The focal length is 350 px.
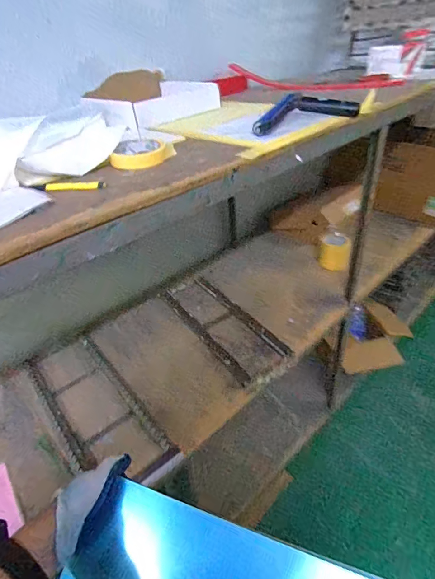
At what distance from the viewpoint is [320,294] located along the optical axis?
1239 mm

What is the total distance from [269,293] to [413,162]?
926 mm

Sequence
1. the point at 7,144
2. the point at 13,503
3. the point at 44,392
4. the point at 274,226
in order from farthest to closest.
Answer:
the point at 274,226 → the point at 44,392 → the point at 13,503 → the point at 7,144

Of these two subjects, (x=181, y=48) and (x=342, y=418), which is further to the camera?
(x=342, y=418)

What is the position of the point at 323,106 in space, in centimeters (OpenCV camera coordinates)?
(22.6, -39.0, 74.8)

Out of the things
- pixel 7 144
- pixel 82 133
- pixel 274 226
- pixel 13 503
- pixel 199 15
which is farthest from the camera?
pixel 274 226

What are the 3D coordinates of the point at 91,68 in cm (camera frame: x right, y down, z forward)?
(-35.9, -63.0, 100.5)

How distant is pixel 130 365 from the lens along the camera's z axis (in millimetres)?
1043

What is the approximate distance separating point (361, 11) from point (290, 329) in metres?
1.341

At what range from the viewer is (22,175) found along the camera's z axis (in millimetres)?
530

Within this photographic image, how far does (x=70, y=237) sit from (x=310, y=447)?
56.72 inches

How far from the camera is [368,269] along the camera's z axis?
1409 mm

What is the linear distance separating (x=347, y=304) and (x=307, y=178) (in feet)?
2.455

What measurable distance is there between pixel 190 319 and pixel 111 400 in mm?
349

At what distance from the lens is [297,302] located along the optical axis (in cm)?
121.3

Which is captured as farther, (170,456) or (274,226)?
(274,226)

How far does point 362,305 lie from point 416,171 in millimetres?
646

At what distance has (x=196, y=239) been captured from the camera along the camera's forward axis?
145.0cm

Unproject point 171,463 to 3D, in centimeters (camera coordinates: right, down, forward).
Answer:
(-9.8, 37.4, 75.5)

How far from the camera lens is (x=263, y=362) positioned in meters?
0.996

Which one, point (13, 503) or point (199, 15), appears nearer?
point (13, 503)

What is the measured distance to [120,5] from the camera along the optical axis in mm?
976

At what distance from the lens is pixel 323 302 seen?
3.905 feet
